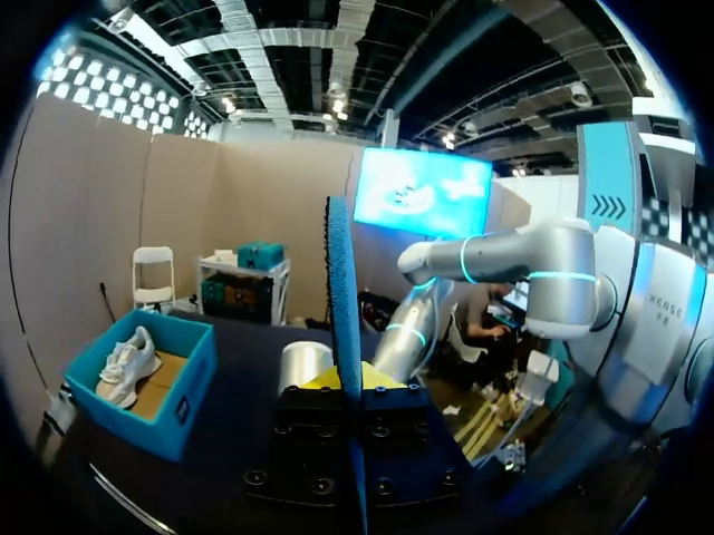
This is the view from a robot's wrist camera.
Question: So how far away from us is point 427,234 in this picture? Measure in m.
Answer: roughly 1.67 metres

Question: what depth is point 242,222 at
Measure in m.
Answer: roughly 2.14 metres

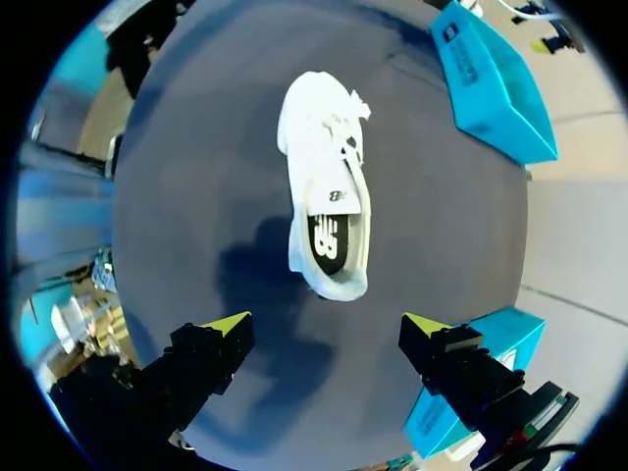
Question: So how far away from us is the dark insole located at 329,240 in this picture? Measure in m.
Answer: roughly 0.20 metres

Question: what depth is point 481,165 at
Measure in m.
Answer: roughly 0.33 metres

